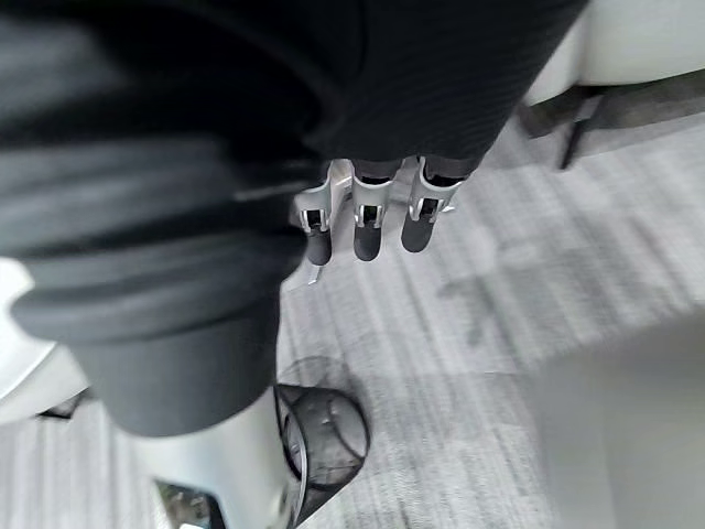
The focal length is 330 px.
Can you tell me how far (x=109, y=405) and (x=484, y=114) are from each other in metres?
0.094

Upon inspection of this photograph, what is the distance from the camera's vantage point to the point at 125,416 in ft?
0.199

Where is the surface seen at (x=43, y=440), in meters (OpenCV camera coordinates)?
(-0.933, 0.504, 1.036)

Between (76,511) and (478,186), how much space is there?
4.236ft

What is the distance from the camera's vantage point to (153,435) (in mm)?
61

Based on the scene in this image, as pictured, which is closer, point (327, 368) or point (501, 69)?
point (501, 69)

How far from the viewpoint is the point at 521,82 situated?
7.0cm

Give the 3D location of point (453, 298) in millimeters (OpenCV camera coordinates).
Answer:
(196, 35, 597)

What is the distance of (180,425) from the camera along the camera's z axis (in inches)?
2.42

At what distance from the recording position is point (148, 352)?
0.055m

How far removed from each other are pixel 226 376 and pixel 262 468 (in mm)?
25

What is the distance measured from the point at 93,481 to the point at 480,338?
1.055 m

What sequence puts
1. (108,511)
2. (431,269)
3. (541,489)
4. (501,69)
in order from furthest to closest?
(108,511) > (431,269) > (541,489) > (501,69)

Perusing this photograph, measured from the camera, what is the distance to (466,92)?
0.061m

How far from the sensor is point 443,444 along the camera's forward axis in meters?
0.551

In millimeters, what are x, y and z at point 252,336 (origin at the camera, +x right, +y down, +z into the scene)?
(-17, 11, 65)

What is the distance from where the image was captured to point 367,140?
0.224 ft

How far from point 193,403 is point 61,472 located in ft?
4.311

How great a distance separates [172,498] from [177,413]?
0.020 meters

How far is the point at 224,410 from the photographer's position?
0.064 metres

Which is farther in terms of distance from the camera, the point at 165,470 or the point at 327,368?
the point at 327,368

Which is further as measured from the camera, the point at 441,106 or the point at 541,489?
the point at 541,489

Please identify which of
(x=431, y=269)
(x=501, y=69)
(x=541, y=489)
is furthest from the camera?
(x=431, y=269)
